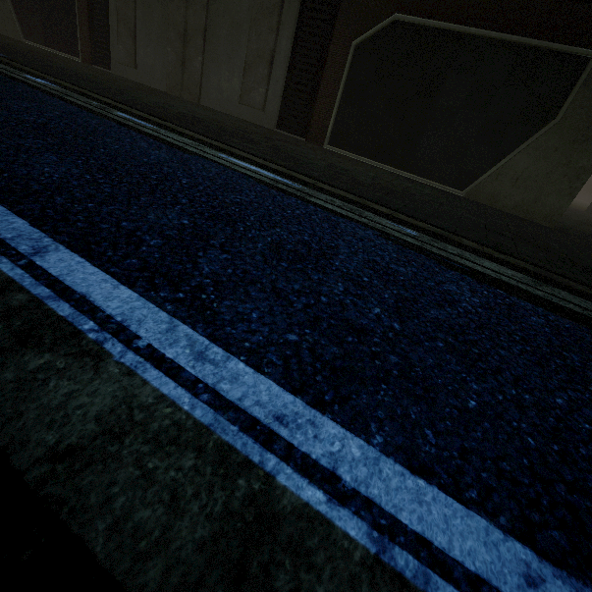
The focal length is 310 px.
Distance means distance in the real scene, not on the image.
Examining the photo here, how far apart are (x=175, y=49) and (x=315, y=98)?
5462 mm

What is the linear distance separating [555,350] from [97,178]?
12.3ft

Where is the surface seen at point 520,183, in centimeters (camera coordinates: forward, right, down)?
(739, 533, -268)

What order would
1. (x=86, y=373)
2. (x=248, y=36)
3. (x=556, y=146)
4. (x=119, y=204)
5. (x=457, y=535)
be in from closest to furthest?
(x=457, y=535) → (x=86, y=373) → (x=119, y=204) → (x=556, y=146) → (x=248, y=36)

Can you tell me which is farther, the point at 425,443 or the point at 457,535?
the point at 425,443

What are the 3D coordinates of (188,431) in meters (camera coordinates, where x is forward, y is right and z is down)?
(1.01, -0.35, 0.43)

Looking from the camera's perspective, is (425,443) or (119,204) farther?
(119,204)

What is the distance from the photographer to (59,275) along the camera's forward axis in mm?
1493

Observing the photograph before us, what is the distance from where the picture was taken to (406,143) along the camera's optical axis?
8.30 metres

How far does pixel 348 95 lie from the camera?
858 centimetres

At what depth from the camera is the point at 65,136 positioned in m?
3.45

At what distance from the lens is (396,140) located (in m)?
8.40

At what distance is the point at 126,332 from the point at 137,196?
1.68 m

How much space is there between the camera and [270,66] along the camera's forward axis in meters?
9.22

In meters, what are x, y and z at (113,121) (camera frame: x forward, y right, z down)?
(4.83, -2.79, -2.68)

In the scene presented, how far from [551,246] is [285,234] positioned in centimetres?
509

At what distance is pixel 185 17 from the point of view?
9.93 m

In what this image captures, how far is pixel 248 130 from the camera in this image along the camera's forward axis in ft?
26.6

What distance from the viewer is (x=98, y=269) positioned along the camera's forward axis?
161 centimetres

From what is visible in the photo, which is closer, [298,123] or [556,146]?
[556,146]

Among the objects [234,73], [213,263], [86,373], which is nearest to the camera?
[86,373]

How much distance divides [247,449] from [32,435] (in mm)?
618

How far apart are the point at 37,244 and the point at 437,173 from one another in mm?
8781
